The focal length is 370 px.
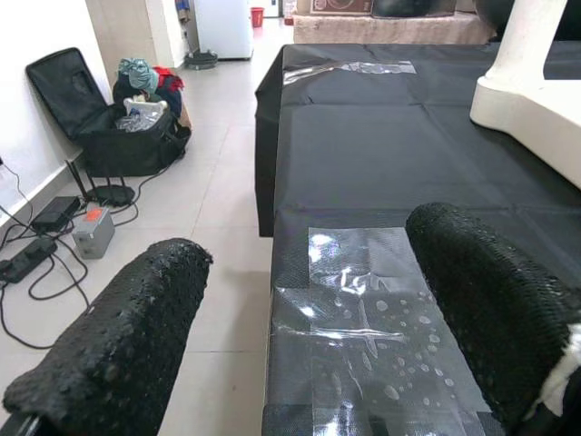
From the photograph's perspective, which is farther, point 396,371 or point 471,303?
point 396,371

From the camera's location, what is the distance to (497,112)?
14.19 inches

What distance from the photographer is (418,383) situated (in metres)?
0.148

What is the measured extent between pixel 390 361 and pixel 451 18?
1.261m

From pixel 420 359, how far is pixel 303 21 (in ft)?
3.899

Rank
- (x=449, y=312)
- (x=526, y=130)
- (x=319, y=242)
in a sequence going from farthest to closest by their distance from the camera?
(x=526, y=130) > (x=319, y=242) > (x=449, y=312)

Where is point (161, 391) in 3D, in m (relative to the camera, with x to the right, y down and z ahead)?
(-0.026, 0.034, 0.073)

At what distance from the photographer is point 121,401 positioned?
0.197 ft

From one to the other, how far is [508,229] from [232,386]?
85.7 centimetres

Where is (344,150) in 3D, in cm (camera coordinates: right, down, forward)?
(4.6, -6.0, 32.9)

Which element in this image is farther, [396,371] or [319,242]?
[319,242]

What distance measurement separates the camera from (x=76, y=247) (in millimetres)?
1389

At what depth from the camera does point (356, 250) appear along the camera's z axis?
8.55 inches

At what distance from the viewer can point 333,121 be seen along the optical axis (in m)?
0.383

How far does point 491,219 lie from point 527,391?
0.663ft

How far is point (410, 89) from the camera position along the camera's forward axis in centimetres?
46.6

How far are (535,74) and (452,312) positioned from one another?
0.368 m

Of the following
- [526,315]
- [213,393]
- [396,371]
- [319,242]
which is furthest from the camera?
[213,393]

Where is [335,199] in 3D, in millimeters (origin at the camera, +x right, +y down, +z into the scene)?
(30, -13, 264)

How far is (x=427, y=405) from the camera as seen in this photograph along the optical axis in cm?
14.1

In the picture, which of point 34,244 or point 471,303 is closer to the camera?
point 471,303

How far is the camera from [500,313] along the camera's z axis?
6.6 centimetres
